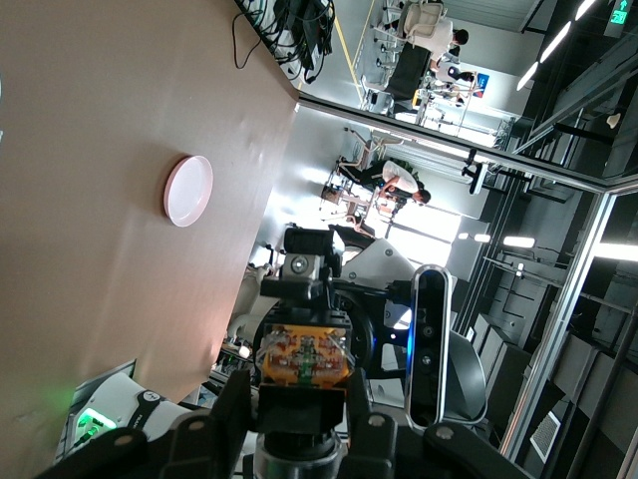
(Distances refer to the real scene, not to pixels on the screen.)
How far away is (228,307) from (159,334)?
46.2 centimetres

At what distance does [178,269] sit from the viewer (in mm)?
1072

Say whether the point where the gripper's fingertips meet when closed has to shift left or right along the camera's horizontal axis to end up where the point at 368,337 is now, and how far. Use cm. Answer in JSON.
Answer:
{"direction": "right", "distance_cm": 4.1}

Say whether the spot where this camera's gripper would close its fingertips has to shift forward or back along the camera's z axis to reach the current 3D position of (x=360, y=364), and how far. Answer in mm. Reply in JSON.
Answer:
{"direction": "forward", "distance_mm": 83}

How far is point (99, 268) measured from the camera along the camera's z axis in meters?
0.768

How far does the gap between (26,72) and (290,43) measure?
883mm

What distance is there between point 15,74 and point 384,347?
587 millimetres

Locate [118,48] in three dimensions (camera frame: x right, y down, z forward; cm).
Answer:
(-34.2, -32.7, 64.0)

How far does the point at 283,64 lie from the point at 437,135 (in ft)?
1.950

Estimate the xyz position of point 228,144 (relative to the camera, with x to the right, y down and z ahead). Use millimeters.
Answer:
(-270, -286, 1108)

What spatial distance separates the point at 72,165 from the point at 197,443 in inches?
26.37

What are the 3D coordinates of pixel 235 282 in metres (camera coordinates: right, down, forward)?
(-0.344, 0.155, 1.532)

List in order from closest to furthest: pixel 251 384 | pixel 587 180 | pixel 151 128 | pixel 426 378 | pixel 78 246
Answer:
pixel 251 384 < pixel 426 378 < pixel 78 246 < pixel 151 128 < pixel 587 180

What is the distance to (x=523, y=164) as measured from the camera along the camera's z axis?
1329mm

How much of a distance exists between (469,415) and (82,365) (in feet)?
2.797

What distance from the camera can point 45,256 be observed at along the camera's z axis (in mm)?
639

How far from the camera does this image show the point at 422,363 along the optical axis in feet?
0.717

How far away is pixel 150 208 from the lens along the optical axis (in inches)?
33.93

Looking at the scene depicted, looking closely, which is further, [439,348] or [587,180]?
[587,180]

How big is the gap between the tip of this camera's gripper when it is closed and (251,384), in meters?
0.025

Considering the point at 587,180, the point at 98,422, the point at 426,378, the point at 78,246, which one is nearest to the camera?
the point at 426,378

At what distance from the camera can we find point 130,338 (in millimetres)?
953

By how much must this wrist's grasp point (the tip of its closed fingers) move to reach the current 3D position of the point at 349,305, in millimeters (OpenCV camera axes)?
(29, -20, 102)

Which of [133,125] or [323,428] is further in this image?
[133,125]

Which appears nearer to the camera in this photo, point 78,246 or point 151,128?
point 78,246

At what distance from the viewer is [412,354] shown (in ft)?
0.725

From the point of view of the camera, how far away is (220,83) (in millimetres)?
964
